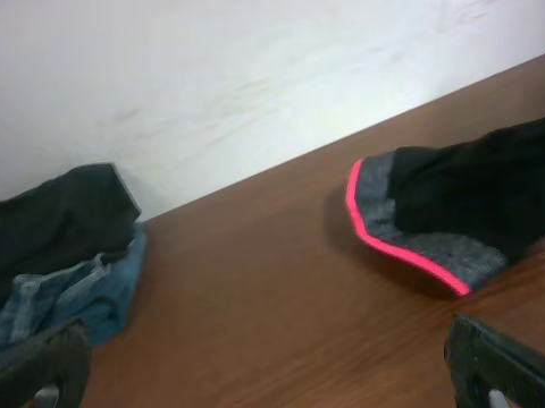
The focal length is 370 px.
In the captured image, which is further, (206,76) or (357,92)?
(357,92)

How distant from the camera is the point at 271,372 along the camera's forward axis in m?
0.296

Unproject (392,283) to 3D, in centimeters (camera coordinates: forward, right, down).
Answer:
(33.5, 10.9, 7.3)

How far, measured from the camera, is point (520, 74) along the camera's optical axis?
2.149 feet

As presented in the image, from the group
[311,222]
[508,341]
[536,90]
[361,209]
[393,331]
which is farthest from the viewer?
[536,90]

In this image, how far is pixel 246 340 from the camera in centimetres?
33.1

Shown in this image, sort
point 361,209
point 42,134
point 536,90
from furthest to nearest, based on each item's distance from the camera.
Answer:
point 536,90 → point 42,134 → point 361,209

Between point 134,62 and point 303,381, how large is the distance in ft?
1.541

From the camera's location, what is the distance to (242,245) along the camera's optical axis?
466 millimetres

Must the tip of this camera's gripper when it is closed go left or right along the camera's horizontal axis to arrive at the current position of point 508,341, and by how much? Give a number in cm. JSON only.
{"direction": "right", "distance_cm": 5.0}

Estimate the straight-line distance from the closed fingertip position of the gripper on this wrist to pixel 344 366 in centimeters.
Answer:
21.3

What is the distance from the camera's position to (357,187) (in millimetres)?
417

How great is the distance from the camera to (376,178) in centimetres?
41.9

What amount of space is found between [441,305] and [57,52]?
550 millimetres

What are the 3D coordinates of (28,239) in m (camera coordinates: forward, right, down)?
(0.404, -0.270, 0.040)

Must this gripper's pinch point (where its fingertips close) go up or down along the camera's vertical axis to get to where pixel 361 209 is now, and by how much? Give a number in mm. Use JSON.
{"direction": "up", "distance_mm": 28}

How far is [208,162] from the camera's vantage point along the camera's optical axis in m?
0.608

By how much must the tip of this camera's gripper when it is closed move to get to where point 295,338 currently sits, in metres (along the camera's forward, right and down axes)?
(0.222, 0.021, 0.082)

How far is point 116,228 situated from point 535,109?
1.980 feet

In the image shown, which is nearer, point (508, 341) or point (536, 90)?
point (508, 341)

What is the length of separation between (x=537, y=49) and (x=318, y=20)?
455 mm

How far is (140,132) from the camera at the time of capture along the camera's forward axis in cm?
56.1

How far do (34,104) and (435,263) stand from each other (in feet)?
1.779

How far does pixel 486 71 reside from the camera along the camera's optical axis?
688 mm

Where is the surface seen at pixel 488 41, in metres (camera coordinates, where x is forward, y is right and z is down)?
(0.665, 0.393, -0.296)

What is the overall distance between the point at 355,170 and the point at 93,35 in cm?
39.4

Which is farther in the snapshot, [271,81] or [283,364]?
[271,81]
